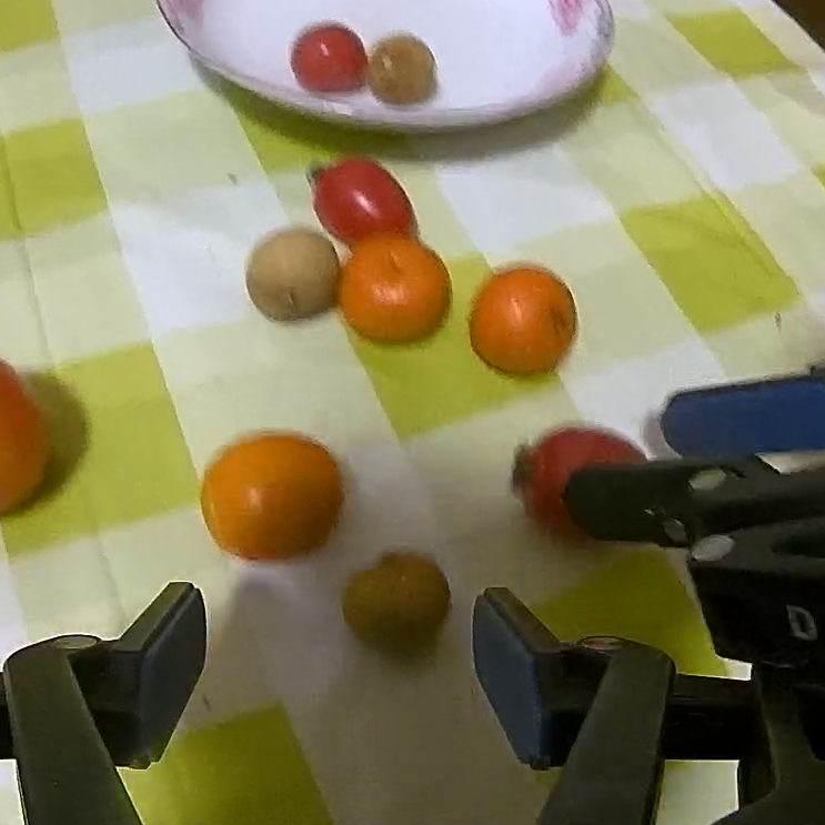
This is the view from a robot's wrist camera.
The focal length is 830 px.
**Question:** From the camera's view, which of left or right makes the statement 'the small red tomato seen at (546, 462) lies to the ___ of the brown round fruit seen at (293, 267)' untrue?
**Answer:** left

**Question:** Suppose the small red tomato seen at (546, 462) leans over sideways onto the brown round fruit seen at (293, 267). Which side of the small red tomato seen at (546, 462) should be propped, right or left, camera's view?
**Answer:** left

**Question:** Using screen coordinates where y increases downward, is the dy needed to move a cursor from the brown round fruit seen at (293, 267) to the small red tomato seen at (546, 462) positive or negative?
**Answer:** positive

